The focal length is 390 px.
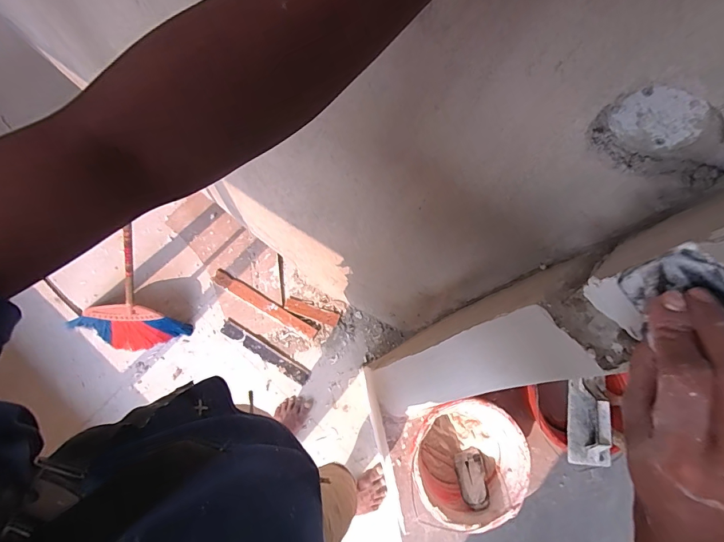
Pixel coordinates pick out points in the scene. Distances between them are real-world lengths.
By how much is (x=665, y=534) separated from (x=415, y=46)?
367mm

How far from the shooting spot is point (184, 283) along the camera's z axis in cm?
142.4

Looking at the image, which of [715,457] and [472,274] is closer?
[715,457]

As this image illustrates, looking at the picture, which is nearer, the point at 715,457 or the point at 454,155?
the point at 715,457

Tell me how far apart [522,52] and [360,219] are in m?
0.448

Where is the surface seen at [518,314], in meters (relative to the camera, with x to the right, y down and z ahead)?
(0.175, 0.049, 0.435)

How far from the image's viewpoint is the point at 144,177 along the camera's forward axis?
0.220 m

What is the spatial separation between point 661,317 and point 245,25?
0.861 ft

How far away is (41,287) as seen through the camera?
129.5 cm

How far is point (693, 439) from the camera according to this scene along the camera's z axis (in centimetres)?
18.5

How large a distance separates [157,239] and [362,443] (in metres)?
1.025

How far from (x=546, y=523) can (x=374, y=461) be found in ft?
1.694

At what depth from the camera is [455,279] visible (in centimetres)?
72.7

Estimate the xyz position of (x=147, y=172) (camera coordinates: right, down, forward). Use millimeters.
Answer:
(-118, -54, 220)

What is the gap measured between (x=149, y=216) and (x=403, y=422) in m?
1.143

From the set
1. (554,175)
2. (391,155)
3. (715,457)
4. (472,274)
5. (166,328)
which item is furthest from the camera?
(166,328)

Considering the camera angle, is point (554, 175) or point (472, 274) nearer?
point (554, 175)

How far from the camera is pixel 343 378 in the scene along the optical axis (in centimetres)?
134.6

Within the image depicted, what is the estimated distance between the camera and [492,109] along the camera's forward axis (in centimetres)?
34.1

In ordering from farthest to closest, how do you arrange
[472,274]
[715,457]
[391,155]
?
[472,274] > [391,155] > [715,457]

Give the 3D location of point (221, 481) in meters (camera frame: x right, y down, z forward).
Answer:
(-0.122, 0.182, 0.343)

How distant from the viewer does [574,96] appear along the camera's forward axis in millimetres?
288

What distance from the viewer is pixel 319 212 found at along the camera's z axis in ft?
2.553
